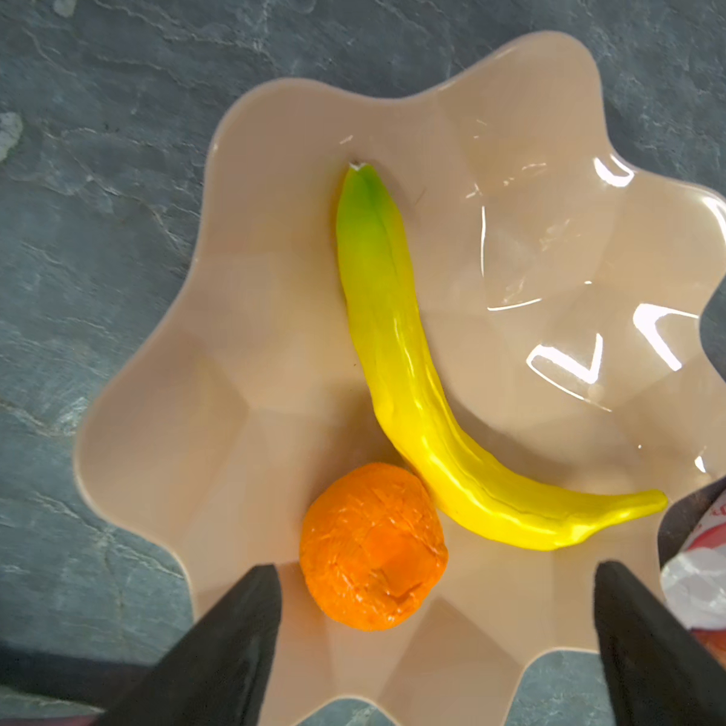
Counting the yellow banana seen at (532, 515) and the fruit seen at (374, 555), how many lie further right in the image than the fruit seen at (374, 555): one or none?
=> One
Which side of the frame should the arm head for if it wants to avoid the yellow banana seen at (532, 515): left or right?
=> Left
